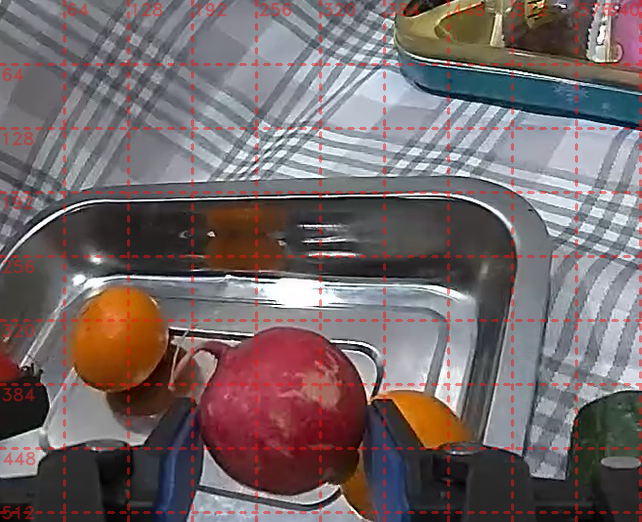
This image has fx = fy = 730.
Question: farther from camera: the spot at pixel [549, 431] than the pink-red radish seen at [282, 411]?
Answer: Yes.

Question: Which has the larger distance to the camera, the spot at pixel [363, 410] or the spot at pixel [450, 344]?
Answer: The spot at pixel [450, 344].

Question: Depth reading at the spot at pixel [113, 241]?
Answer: 0.342 m.

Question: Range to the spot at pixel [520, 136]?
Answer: 0.331 m.

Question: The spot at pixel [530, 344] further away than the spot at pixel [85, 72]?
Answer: No.

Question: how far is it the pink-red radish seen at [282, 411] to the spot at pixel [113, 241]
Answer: 0.238 m.

